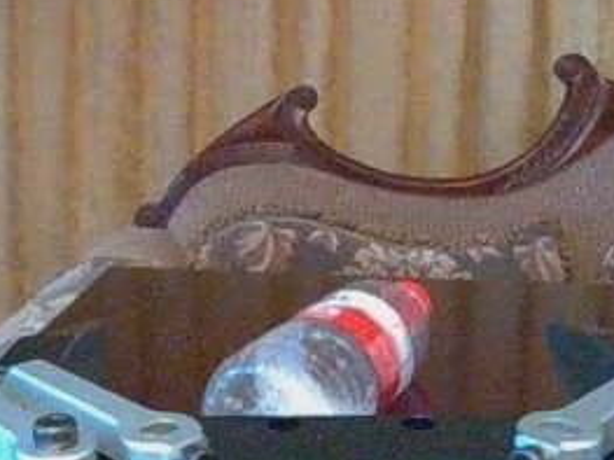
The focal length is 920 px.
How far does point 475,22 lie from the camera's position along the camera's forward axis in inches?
93.39

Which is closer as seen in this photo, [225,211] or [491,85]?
[225,211]

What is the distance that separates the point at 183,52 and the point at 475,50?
775 millimetres

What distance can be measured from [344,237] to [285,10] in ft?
2.930

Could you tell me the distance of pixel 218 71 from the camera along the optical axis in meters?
2.434

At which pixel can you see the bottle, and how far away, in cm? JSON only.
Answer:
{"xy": [328, 353], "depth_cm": 43.2}

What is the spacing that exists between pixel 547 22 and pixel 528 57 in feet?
0.332

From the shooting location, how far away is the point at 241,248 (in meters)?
1.670

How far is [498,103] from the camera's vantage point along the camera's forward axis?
7.817 feet

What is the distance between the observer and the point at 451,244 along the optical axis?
1.770m

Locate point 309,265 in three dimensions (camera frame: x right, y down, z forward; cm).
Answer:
(0.4, 5.9, 166.8)

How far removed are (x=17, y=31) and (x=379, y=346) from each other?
2.210 meters

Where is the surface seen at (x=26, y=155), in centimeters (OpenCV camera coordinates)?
(-76.9, -20.7, 250.0)

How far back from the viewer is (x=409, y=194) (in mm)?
1903

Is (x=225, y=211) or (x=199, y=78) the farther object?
(x=199, y=78)

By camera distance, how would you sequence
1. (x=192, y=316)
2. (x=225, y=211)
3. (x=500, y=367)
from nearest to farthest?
(x=500, y=367)
(x=192, y=316)
(x=225, y=211)

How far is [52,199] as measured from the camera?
2532 mm

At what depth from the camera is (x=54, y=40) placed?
243.6 cm
